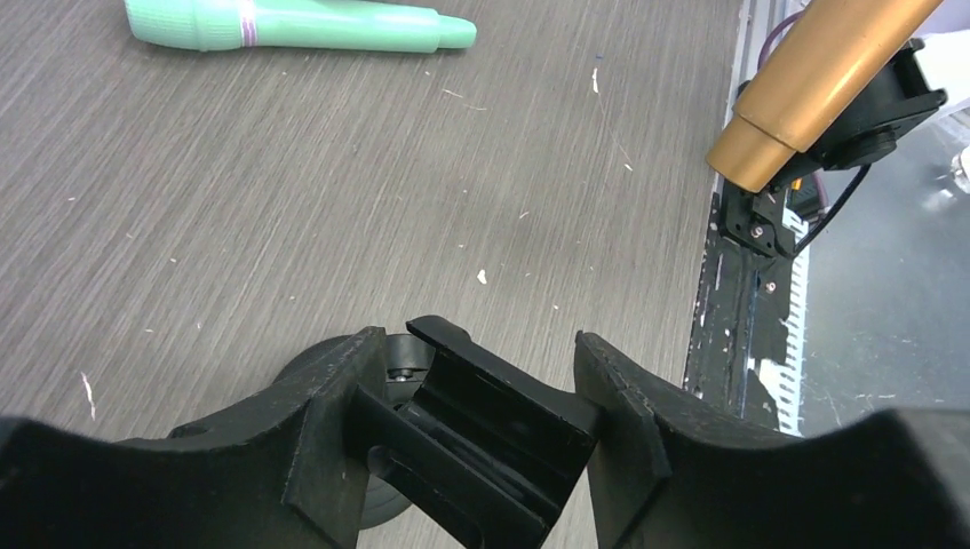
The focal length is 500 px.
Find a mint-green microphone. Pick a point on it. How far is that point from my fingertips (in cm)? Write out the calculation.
Where the fingertips would meet: at (476, 336), depth ≈ 14.9 cm
Mint-green microphone: at (207, 25), depth ≈ 30.2 cm
Forward = object depth - fingertip depth = 30.2 - 14.9 = 15.3 cm
Right of the fingertips ≈ -16.8 cm
Down from the fingertips ≈ -17.3 cm
Straight-line distance = √(forward² + right² + down²) = √(15.3² + (-16.8)² + (-17.3)²) = 28.6 cm
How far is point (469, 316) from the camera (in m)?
0.350
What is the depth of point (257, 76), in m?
0.338
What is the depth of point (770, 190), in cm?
49.1
